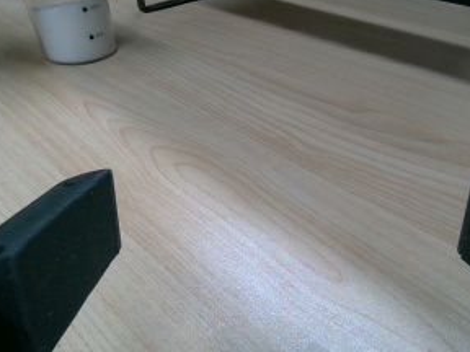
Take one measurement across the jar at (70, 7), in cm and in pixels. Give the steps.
True size ≈ 3.3 cm
Endpoints: (30, 16), (107, 0)
Size in the image = √((107 - 30)² + (16 - 0)²) = 79 px
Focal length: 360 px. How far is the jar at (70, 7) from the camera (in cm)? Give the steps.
Distance = focal length × true size / size in the image = 360 × 3.3 / 79 = 15.0 cm
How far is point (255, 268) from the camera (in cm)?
8.2
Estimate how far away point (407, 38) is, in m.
0.204
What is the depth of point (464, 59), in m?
0.183
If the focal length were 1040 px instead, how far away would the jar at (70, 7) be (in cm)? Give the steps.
Distance = focal length × true size / size in the image = 1040 × 3.3 / 79 = 43.4 cm
